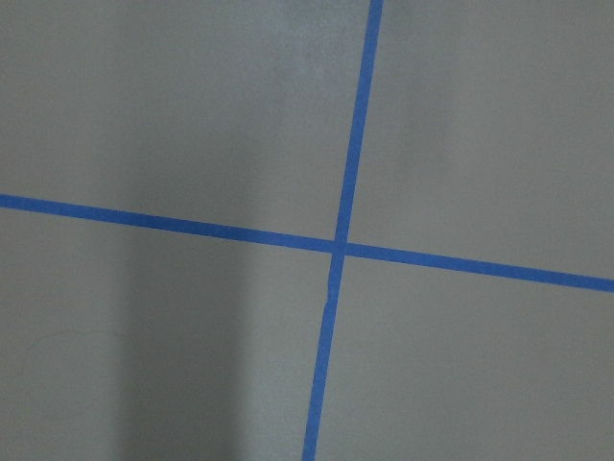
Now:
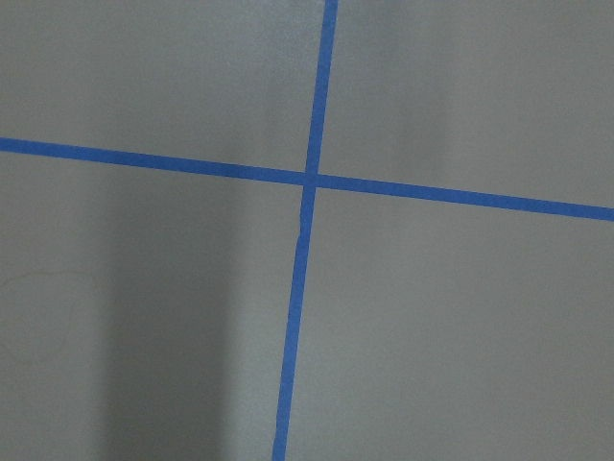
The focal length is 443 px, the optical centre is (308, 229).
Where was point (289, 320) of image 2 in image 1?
[314, 384]
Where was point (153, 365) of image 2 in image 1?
[179, 424]
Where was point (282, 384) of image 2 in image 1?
[305, 446]
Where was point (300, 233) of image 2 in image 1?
[327, 300]
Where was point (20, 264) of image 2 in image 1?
[53, 323]
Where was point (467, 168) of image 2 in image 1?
[494, 240]
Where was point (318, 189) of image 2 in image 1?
[346, 257]
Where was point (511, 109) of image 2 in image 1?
[540, 183]
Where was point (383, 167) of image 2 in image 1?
[411, 237]
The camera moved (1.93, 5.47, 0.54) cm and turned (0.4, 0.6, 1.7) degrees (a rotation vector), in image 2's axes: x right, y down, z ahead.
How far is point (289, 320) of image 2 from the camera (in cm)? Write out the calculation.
In image 1: (314, 384)
Lens distortion: small
With the camera's turn undone = (314, 384) rotated by (-0.4, -0.6, -1.7) degrees = (314, 387)
Disparity in y = 387 - 320 = 67 px
Pixels from centre = 387 - 229 = 158 px
Depth = (focal length · move down - pixels from centre · move ahead) / disparity = (443 · 5.47 - 158 · 0.54) / 67 = (2423.21 - 85.32) / 67 = 2337.89 / 67 = 34.9 cm
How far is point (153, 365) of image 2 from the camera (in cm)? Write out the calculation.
In image 1: (179, 424)
Lens distortion: small
With the camera's turn undone = (179, 424) rotated by (-0.4, -0.6, -1.7) degrees = (179, 432)
Disparity in y = 432 - 365 = 67 px
Pixels from centre = 432 - 229 = 203 px
Depth = (focal length · move down - pixels from centre · move ahead) / disparity = (443 · 5.47 - 203 · 0.54) / 67 = (2423.21 - 109.62) / 67 = 2313.59 / 67 = 34.5 cm
